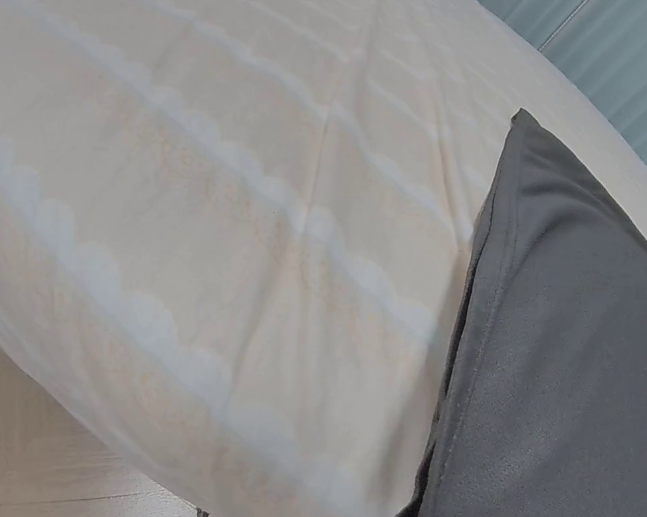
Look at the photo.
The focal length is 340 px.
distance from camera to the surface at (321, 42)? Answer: about 27.3cm
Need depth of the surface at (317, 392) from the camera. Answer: about 11.4cm
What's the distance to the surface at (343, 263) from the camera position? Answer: about 14.8cm
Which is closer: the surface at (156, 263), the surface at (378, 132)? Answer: the surface at (156, 263)
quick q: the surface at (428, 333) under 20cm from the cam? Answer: yes
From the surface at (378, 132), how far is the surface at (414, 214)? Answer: about 6.8cm
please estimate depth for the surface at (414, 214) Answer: about 18.6cm
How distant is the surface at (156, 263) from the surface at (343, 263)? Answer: about 7.2cm
